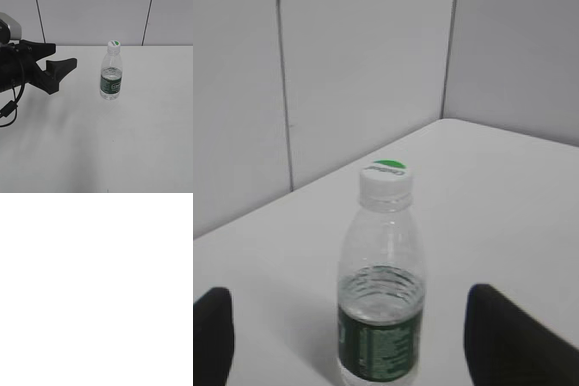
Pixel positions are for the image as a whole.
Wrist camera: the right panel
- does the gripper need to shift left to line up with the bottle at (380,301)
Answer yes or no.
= No.
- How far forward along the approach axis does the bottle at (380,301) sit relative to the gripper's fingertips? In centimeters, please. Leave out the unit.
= 12.8
